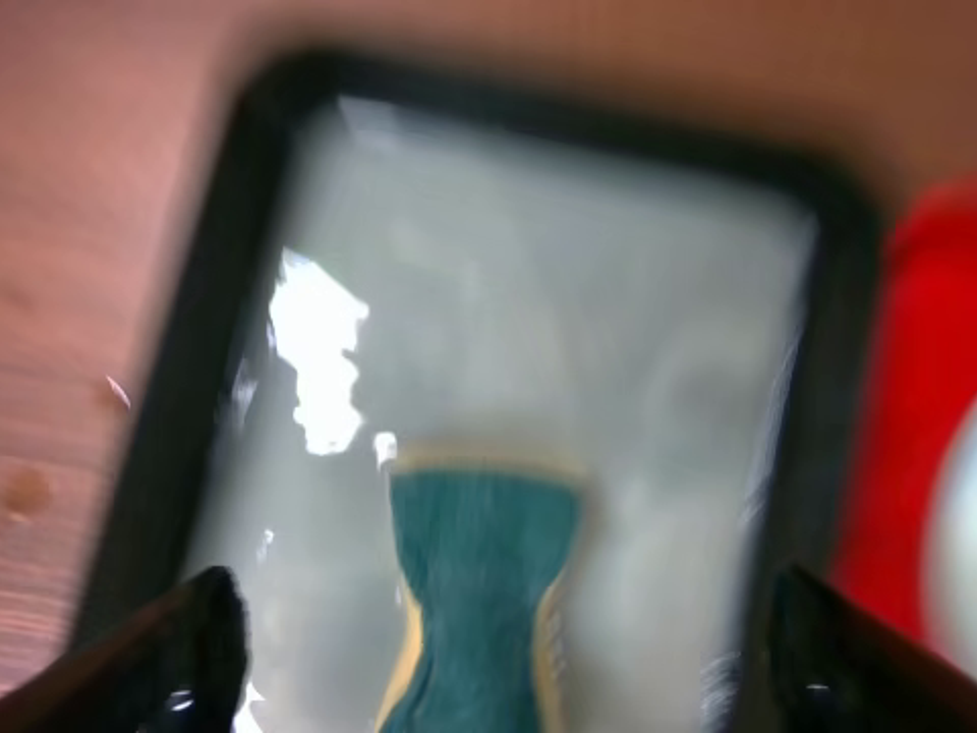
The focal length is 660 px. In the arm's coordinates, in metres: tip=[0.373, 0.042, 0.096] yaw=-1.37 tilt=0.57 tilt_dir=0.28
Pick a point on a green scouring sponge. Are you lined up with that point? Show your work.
Green scouring sponge: at (485, 510)
Where the gripper would land: (517, 528)
Error right in the picture ≈ -0.008 m
Error up in the picture ≈ 0.005 m
Picture right, in the arm's axes = (cos(yaw), sin(yaw)) = (cos(-1.37), sin(-1.37)) = (0.199, -0.980)
Picture up, in the arm's axes = (-sin(yaw), cos(yaw)) = (0.980, 0.199)
Move = error right × picture right + error up × picture up = -0.008 × (0.199, -0.980) + 0.005 × (0.980, 0.199) = (0.003, 0.009) m
Goal = tip + move = (0.373, 0.042) + (0.003, 0.009) = (0.376, 0.051) m
Distance to move = √(0.003² + 0.009²) = 0.009 m
Lined up (within 0.02 m)? 0.009 < 0.02, so yes
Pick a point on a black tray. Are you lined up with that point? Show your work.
Black tray: at (304, 80)
Where the gripper would land: (517, 528)
Error right in the picture ≈ -0.067 m
Error up in the picture ≈ 0.133 m
Picture right, in the arm's axes = (cos(yaw), sin(yaw)) = (cos(-1.37), sin(-1.37)) = (0.199, -0.980)
Picture up, in the arm's axes = (-sin(yaw), cos(yaw)) = (0.980, 0.199)
Move = error right × picture right + error up × picture up = -0.067 × (0.199, -0.980) + 0.133 × (0.980, 0.199) = (0.117, 0.092) m
Goal = tip + move = (0.373, 0.042) + (0.117, 0.092) = (0.490, 0.134) m
Distance to move = √(0.117² + 0.092²) = 0.149 m
Lined up (within 0.02 m)? 0.149 ≥ 0.02, so no
